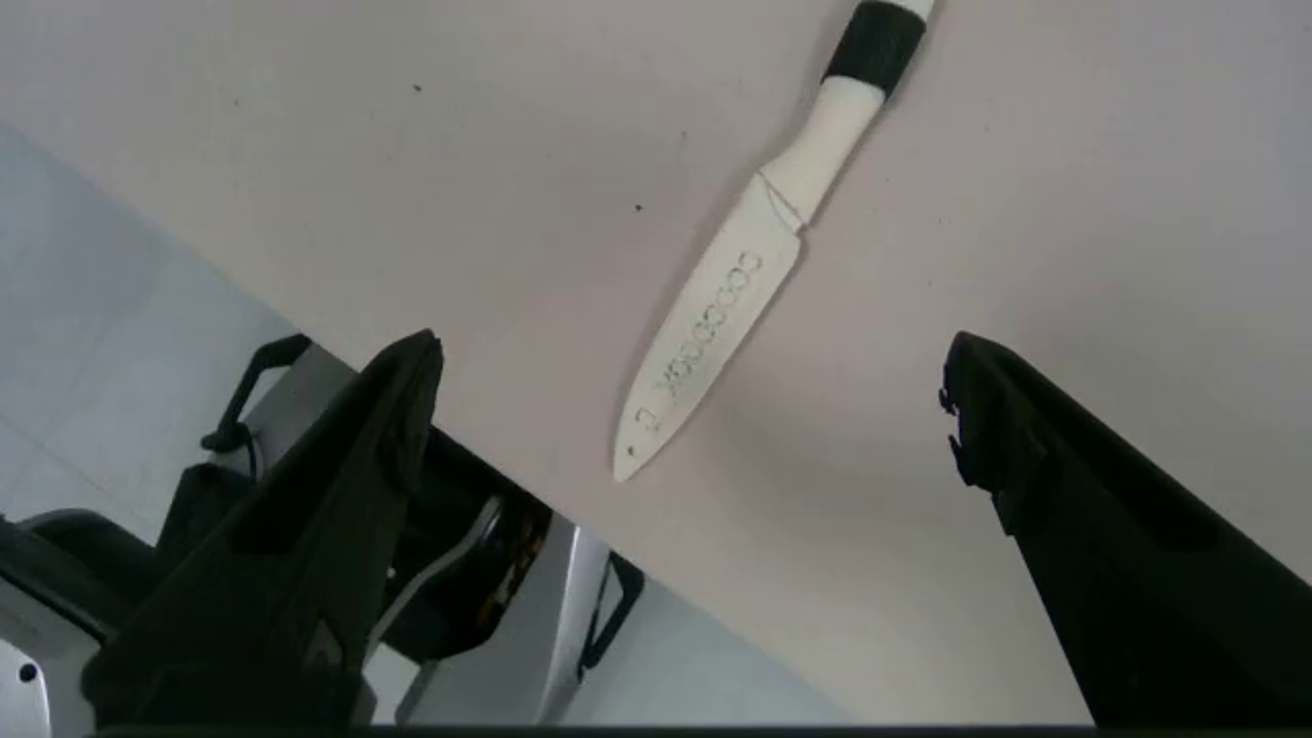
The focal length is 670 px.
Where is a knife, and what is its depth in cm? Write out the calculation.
Position in the image: (749, 288)
Endpoints: (730, 213), (798, 256)
Span in pixels = √((798 - 730)² + (256 - 213)²) = 80 px
True span ≈ 2.7 cm
Depth = focal length × true span / span in pixels = 670 × 2.7 / 80 = 22.6 cm
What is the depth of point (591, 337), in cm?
24.3
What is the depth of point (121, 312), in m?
1.10
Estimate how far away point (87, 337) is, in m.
1.12
